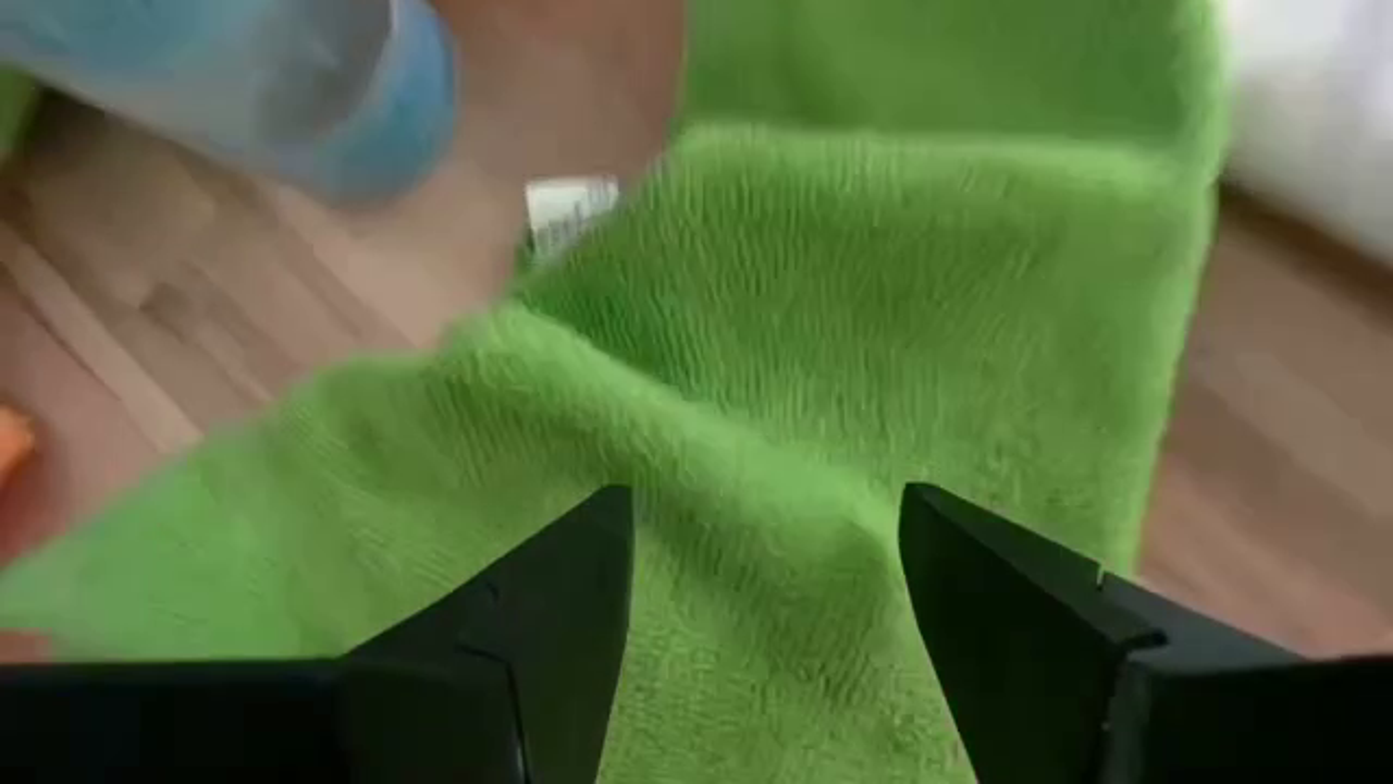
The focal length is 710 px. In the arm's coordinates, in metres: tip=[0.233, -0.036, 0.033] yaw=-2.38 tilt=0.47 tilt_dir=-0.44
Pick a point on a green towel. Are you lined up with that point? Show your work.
Green towel: pixel (867, 308)
Where the gripper would land: (790, 500)
Error right in the picture ≈ 0.015 m
Error up in the picture ≈ 0.038 m
Picture right, in the arm's axes = (cos(yaw), sin(yaw)) = (cos(-2.38), sin(-2.38)) = (-0.724, -0.690)
Picture up, in the arm's axes = (-sin(yaw), cos(yaw)) = (0.690, -0.724)
Move = error right × picture right + error up × picture up = 0.015 × (-0.724, -0.690) + 0.038 × (0.690, -0.724) = (0.015, -0.038) m
New position = tip + move = (0.233, -0.036) + (0.015, -0.038) = (0.248, -0.074) m
Distance to move = √(0.015² + (-0.038)²) = 0.041 m
Lined up (within 0.02 m)? 0.041 ≥ 0.02, so no
